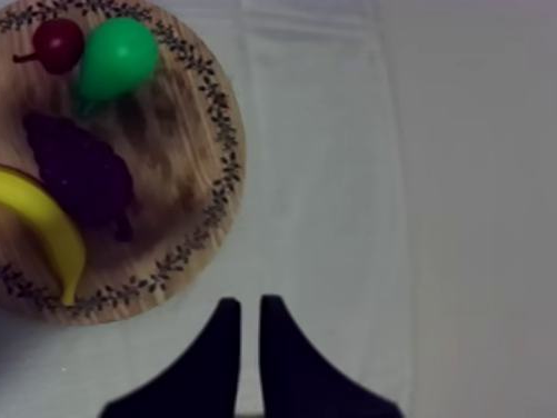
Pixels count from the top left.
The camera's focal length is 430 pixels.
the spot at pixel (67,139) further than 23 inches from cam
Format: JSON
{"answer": false}
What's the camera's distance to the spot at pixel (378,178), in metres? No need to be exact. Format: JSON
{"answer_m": 0.52}
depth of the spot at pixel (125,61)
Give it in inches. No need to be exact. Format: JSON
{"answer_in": 12}
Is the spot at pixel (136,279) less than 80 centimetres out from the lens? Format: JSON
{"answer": true}
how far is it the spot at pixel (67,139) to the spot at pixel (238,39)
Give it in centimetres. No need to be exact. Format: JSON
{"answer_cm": 21}
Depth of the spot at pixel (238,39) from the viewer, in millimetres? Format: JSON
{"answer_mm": 424}
